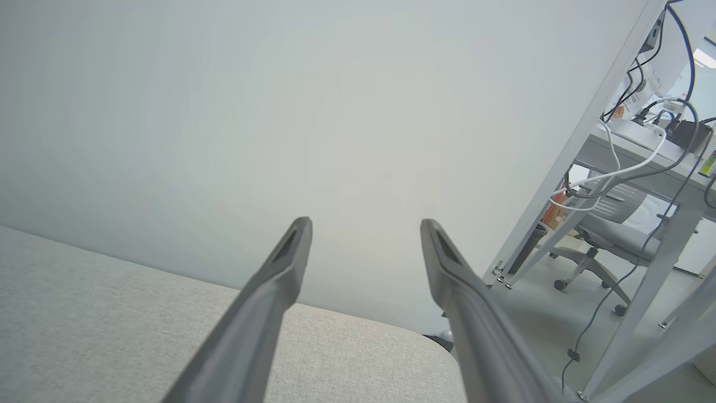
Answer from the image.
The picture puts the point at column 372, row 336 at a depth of 397 millimetres.
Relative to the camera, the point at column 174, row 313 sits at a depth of 322 millimetres.
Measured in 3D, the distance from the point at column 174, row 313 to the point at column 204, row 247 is 252 millimetres.
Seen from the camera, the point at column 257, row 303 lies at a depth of 71 millimetres.
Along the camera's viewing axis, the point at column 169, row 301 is 336 millimetres out.
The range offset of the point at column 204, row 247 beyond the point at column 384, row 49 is 140 millimetres.
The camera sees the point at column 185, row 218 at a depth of 534 millimetres.
